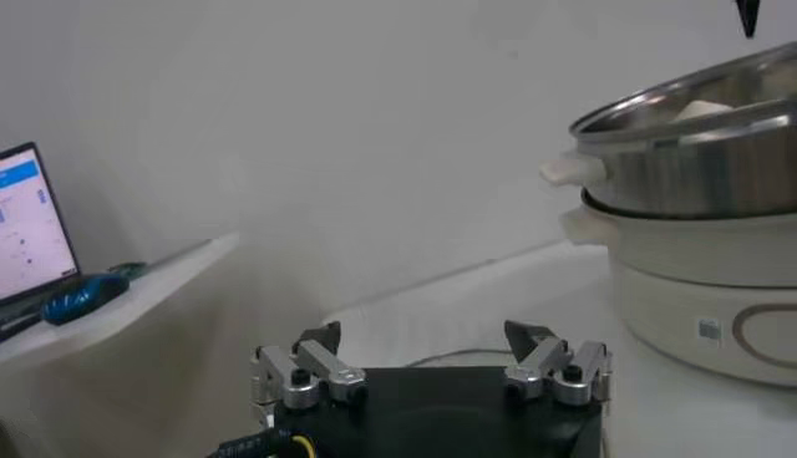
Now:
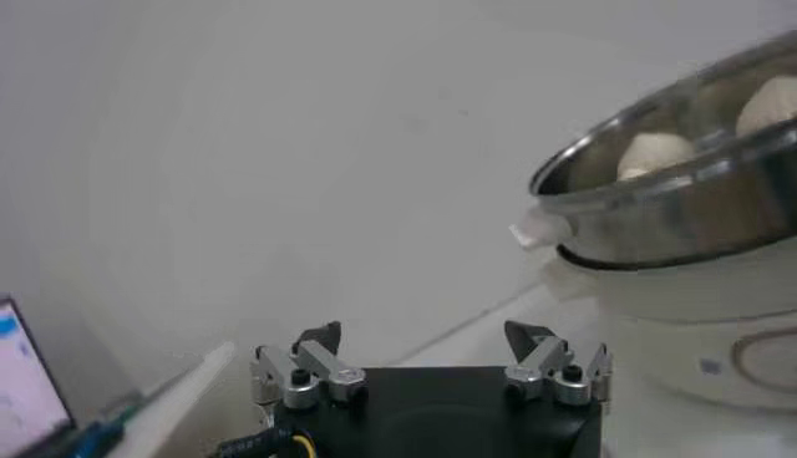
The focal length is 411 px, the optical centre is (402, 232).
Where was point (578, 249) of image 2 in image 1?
[606, 195]
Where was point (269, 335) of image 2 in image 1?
[275, 237]
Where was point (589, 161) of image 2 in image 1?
[638, 118]
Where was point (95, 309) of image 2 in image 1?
[113, 175]
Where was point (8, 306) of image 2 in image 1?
[30, 151]
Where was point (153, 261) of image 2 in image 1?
[176, 140]
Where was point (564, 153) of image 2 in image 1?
[616, 106]
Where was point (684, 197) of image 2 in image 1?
[730, 149]
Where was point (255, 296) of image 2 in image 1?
[269, 196]
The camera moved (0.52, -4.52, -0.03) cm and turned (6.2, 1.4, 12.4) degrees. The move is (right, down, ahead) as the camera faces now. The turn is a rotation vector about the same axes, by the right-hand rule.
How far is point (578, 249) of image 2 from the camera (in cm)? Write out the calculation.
Same point in image 1: (606, 195)
Lens distortion: small
With the camera's turn undone = (606, 195) rotated by (-6.2, -1.4, -12.4) degrees = (584, 198)
Parallax in y = 198 - 249 = -51 px
Pixels from centre = 198 - 232 = -34 px
Depth = (focal length * move down - pixels from centre * move ahead) / parallax = (411 * (-4.52) - (-34) * (-0.03)) / (-51) = (-1857.72 - 1.02) / (-51) = -1858.74 / (-51) = 36.4 cm
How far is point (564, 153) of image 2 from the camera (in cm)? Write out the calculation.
Same point in image 1: (616, 106)
Lens distortion: small
With the camera's turn undone = (616, 106) rotated by (-6.2, -1.4, -12.4) degrees = (571, 114)
Parallax in y = 114 - 153 = -39 px
Pixels from centre = 114 - 232 = -118 px
Depth = (focal length * move down - pixels from centre * move ahead) / parallax = (411 * (-4.52) - (-118) * (-0.03)) / (-39) = (-1857.72 - 3.54) / (-39) = -1861.26 / (-39) = 47.7 cm
